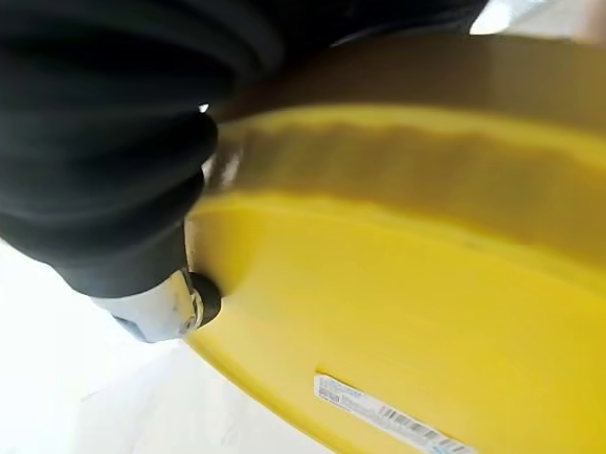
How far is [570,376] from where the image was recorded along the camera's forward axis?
10.1cm

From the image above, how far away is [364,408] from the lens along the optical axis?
15.2 centimetres

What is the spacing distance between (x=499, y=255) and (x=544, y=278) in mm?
42

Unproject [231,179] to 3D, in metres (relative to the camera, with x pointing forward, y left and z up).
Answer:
(0.073, 0.016, 0.010)

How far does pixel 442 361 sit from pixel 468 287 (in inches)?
1.41

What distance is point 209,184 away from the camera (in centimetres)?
7.6

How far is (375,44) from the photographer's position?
0.07 m

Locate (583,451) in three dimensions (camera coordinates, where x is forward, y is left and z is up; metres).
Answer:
(0.117, -0.101, -0.081)

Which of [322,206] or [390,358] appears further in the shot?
[390,358]

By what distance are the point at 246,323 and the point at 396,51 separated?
115 mm

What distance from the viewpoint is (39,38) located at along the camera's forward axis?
1.59 inches

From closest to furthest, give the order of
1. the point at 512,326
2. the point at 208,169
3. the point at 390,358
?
the point at 208,169, the point at 512,326, the point at 390,358

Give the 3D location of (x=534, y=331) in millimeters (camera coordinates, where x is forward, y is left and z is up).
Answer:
(94, -65, -29)

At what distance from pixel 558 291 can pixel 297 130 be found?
74 millimetres

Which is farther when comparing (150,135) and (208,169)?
(208,169)

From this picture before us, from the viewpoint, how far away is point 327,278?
0.348 ft

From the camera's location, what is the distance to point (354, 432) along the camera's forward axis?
0.17m

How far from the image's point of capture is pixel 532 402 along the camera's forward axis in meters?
0.11

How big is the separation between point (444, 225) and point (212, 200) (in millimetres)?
49

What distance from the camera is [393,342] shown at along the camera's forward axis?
0.384 feet

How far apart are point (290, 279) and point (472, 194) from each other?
6.9 cm

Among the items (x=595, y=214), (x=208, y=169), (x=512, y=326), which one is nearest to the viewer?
(x=595, y=214)

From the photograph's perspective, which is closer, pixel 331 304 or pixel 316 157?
pixel 316 157
